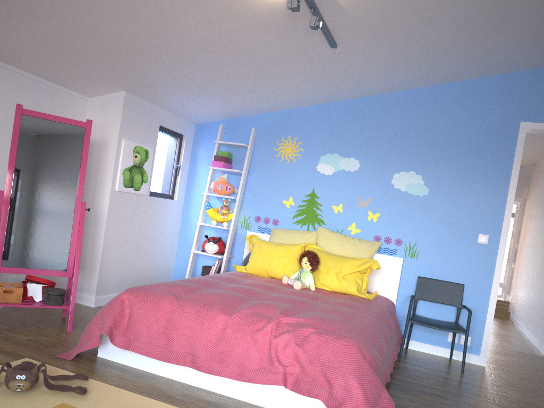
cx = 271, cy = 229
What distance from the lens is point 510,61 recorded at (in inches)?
149

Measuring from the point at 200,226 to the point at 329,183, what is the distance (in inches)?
53.9

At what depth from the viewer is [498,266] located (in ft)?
13.3

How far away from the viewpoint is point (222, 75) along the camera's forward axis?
147 inches

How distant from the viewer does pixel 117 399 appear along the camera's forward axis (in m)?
2.30

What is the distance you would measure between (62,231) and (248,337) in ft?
5.52

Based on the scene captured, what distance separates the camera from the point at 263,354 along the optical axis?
2.45 metres

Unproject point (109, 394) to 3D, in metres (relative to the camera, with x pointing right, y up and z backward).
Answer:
(-0.81, -0.82, -2.34)

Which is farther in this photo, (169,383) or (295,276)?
(295,276)

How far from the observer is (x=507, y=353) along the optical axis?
4733 millimetres

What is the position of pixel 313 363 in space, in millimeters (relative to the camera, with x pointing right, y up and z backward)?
(205, -658, -2314)

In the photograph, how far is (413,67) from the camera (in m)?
3.81

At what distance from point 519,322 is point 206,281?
23.2 feet

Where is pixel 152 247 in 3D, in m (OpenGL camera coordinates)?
(-1.19, -0.18, -4.68)

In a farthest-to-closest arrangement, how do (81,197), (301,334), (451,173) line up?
1. (451,173)
2. (81,197)
3. (301,334)

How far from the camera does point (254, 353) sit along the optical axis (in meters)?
2.45

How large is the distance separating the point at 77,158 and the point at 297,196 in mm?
2115

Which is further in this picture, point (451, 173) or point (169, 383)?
point (451, 173)

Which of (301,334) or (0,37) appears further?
(0,37)

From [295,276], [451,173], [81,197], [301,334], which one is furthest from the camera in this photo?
[451,173]

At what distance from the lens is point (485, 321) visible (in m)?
4.09

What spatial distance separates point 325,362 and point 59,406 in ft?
4.11

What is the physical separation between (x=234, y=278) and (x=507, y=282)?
26.7 feet
